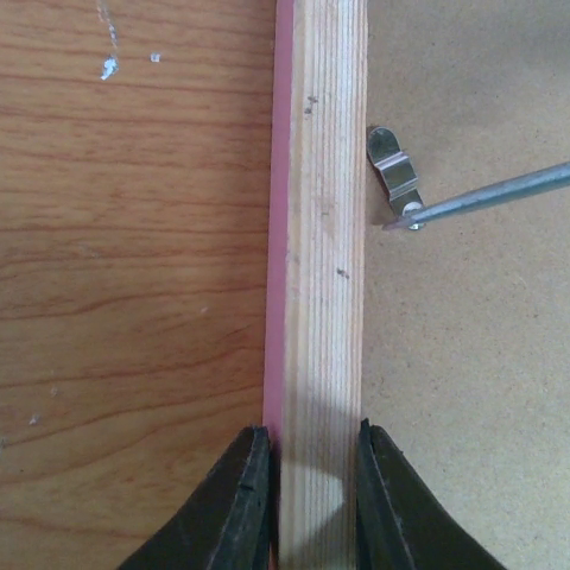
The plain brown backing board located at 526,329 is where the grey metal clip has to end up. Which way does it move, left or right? right
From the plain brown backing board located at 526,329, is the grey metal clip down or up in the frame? up
